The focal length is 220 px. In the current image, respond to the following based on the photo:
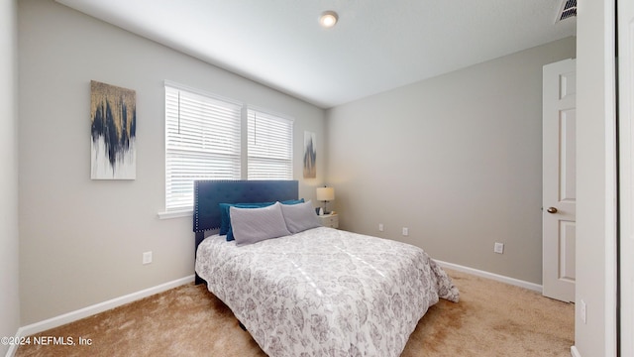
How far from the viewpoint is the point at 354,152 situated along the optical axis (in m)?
4.00

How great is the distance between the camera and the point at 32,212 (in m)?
1.72

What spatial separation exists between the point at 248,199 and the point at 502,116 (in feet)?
10.8

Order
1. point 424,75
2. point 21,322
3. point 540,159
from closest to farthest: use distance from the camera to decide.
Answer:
1. point 21,322
2. point 540,159
3. point 424,75

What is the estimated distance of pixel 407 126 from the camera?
3336mm

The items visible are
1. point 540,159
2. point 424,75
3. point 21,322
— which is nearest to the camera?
point 21,322

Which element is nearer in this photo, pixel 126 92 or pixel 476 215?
pixel 126 92

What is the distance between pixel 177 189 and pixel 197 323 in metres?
1.40

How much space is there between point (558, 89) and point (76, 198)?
454 cm

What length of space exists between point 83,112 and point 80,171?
51cm

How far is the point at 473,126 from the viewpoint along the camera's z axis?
278cm

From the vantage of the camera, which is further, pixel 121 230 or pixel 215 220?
pixel 215 220

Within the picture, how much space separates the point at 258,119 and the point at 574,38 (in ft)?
12.0

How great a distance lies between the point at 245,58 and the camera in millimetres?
2600

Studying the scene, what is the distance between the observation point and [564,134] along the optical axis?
2141 millimetres

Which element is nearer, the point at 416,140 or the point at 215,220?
the point at 215,220

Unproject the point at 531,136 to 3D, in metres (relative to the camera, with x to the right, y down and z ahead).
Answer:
(2.35, -0.46, 2.42)

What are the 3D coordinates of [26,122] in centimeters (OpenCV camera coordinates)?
(-224, -43, 171)

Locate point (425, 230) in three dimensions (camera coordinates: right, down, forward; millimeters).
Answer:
(1558, 747, 3178)

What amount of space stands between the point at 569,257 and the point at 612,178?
5.30 ft

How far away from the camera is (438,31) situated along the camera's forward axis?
2.14 meters

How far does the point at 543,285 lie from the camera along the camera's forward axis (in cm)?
225

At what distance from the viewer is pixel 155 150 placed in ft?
7.62
